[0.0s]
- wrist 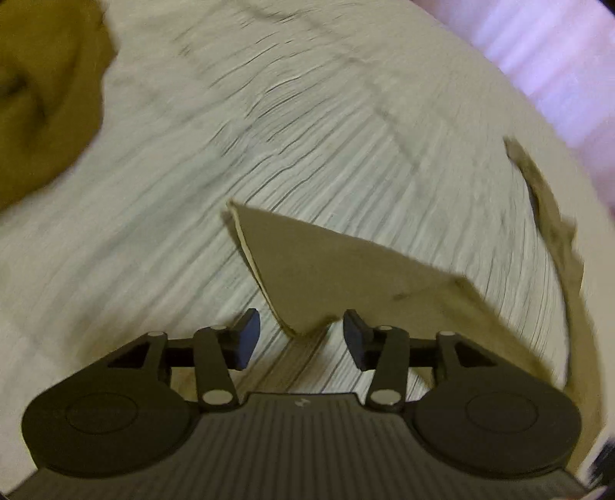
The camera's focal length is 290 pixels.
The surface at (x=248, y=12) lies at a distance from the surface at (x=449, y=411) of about 50.4 centimetres.
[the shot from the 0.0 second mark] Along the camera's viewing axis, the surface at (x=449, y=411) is 5.1 centimetres out.
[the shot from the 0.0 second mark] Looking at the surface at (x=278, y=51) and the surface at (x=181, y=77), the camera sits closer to the surface at (x=181, y=77).
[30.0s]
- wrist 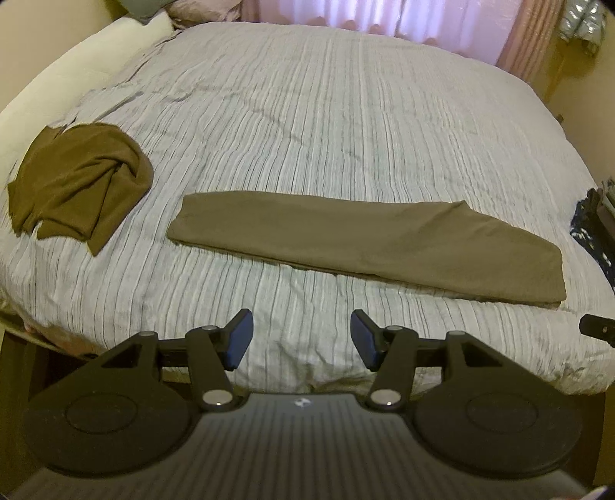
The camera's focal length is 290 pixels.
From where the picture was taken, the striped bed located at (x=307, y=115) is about 69.7 centimetres away.
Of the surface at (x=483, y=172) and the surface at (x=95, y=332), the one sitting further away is the surface at (x=483, y=172).
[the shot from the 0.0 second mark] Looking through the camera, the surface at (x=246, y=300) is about 20.0 centimetres away.
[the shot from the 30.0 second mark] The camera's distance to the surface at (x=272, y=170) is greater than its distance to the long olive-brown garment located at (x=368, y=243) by 9.2 centimetres.
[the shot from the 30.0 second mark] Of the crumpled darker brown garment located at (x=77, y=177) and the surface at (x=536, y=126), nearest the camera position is the crumpled darker brown garment located at (x=77, y=177).
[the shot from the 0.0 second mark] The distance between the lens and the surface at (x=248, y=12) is 33.3 centimetres.
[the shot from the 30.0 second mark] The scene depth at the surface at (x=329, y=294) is 44.7 centimetres.
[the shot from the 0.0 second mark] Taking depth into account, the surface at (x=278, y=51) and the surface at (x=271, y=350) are 36.7 centimetres apart.
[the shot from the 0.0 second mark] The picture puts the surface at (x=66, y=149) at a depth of 16.3 centimetres.
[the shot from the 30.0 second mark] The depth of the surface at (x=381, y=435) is 4.7 centimetres.
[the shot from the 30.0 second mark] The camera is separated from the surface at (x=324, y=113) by 70.7 centimetres.
